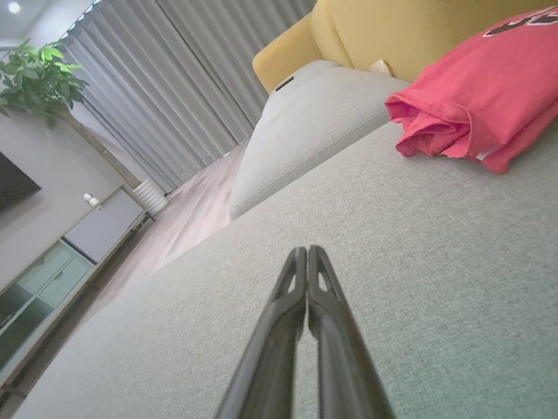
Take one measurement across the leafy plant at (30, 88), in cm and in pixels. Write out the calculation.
True size ≈ 76.7 cm
Edge pixels: (3, 114), (63, 60)
Size in the image = sqrt((63 - 3)^2 + (114 - 60)^2) = 81 px
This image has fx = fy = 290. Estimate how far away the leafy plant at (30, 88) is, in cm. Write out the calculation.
Depth = focal length * true size / size in the image = 290 * 76.7 / 81 = 274.6 cm
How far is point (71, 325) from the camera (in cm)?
199.4
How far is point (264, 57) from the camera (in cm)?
256.8
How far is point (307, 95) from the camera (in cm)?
105.6
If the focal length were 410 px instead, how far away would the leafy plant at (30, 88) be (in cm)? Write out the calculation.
Depth = focal length * true size / size in the image = 410 * 76.7 / 81 = 388.2 cm
